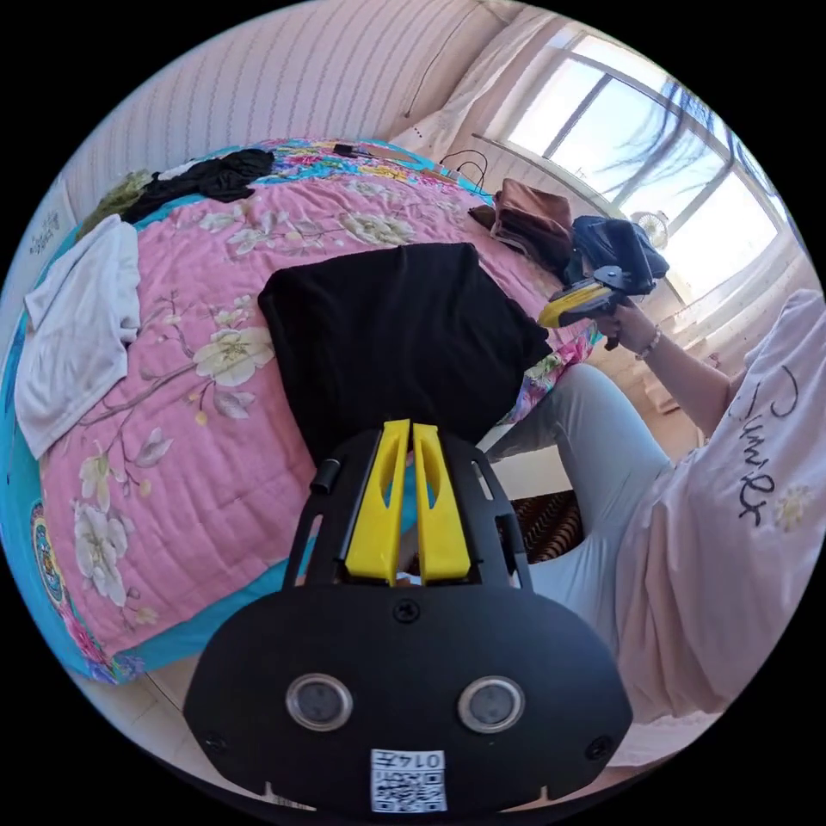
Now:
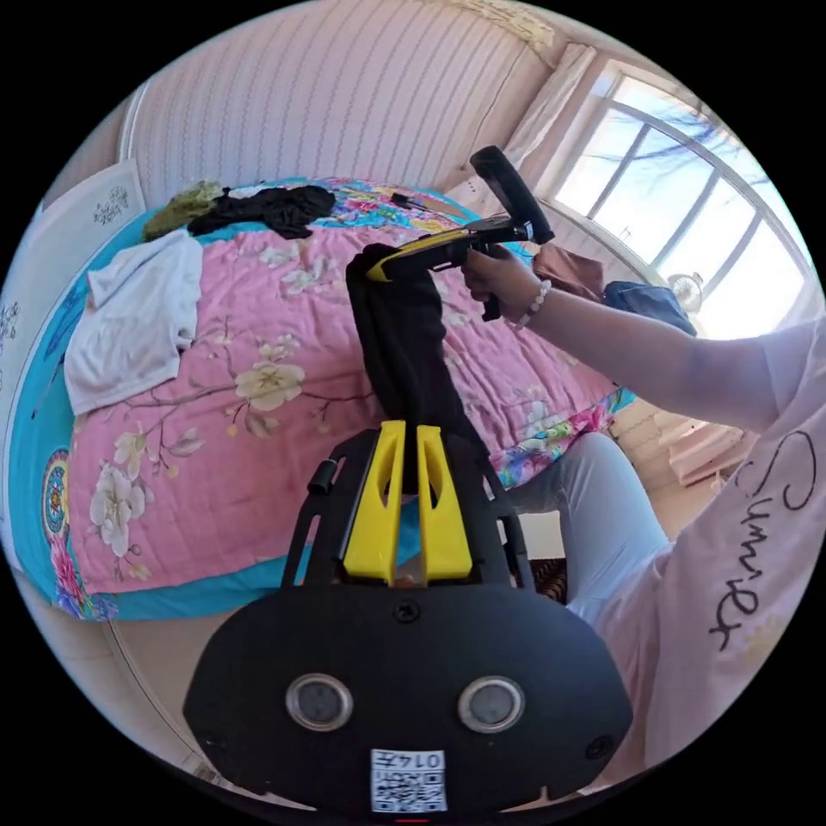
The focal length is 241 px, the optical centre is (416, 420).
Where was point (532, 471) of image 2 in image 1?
[529, 404]
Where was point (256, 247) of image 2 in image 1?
[195, 217]
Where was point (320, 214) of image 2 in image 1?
[260, 173]
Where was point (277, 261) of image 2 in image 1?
[220, 225]
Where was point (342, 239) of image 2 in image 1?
[289, 192]
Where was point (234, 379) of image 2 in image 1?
[192, 358]
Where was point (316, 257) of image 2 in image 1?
[262, 213]
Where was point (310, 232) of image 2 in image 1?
[251, 191]
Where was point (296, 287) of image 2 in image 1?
[245, 247]
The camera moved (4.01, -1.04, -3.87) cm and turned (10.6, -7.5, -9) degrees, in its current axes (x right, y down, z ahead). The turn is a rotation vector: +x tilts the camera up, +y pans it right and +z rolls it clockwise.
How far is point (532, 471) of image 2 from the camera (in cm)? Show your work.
In image 1: (529, 404)
Lens distortion: too large to triangulate
Estimated depth ~ 47.0 cm
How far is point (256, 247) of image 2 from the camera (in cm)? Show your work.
In image 1: (195, 217)
Lens distortion: too large to triangulate
Estimated depth ~ 46.6 cm
